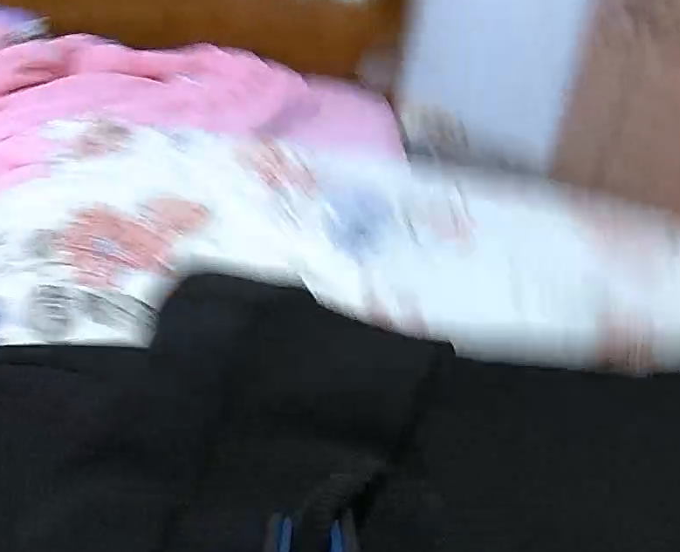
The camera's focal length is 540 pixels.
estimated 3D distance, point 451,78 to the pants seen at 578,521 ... 182 cm.
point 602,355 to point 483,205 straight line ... 22 cm.
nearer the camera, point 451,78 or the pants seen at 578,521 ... The pants seen at 578,521.
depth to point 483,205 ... 52 cm.
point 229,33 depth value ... 156 cm.
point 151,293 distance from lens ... 32 cm.
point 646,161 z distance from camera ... 128 cm.
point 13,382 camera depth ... 20 cm.
